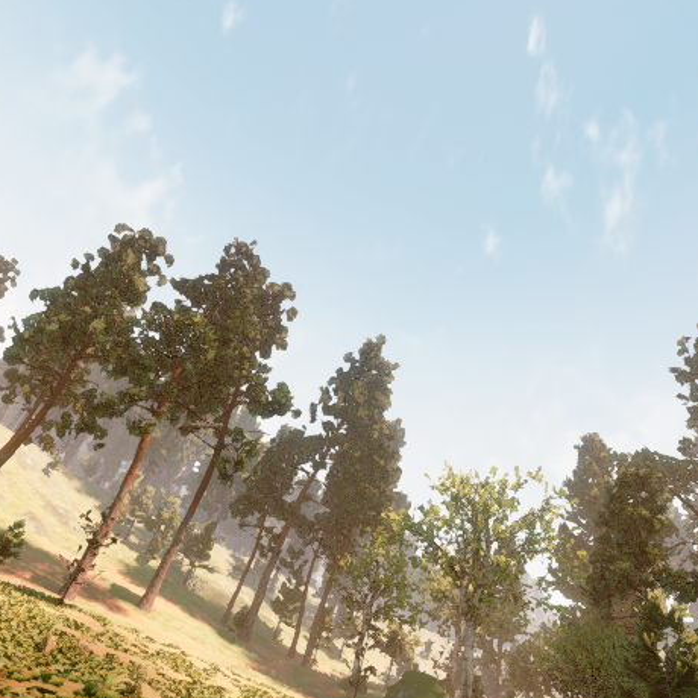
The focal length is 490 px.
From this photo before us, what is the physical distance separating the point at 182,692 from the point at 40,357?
3791 centimetres

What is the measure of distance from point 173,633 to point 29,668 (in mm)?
28181

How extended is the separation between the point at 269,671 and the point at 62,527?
3260cm

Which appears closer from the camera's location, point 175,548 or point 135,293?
point 135,293

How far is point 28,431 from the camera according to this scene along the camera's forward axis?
36112 millimetres

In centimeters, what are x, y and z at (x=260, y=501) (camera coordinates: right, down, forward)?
(-1122, 1875, 5852)

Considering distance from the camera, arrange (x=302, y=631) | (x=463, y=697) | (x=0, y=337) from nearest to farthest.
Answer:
1. (x=463, y=697)
2. (x=0, y=337)
3. (x=302, y=631)

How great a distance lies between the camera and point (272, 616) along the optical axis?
74.3 meters

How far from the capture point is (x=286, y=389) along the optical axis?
48.5 meters

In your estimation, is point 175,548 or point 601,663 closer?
point 601,663

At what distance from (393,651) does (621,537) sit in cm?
2931

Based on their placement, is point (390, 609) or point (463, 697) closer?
point (463, 697)

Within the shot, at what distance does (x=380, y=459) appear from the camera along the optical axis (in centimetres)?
6025

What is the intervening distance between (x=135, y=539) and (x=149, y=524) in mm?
11921

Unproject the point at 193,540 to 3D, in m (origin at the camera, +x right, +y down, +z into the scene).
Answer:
(-21.77, 26.49, 64.81)

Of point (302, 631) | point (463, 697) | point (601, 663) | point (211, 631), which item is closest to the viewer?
point (601, 663)

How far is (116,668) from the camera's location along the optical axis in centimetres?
2040

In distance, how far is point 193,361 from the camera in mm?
44966

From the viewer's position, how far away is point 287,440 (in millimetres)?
65158

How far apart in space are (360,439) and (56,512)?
4181 cm

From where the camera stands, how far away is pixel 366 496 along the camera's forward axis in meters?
60.1

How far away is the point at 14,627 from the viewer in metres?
19.7

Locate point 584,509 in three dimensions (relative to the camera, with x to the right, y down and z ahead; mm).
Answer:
(32571, 22554, 71070)
